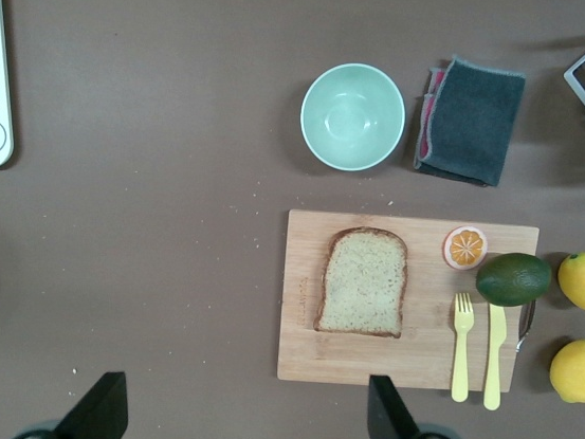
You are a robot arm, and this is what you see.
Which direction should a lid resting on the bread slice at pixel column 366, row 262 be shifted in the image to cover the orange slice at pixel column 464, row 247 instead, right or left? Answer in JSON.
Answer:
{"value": "right"}
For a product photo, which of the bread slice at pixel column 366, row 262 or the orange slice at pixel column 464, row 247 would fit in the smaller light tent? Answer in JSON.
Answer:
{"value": "the orange slice"}
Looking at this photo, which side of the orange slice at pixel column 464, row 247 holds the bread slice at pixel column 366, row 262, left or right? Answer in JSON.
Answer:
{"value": "left"}
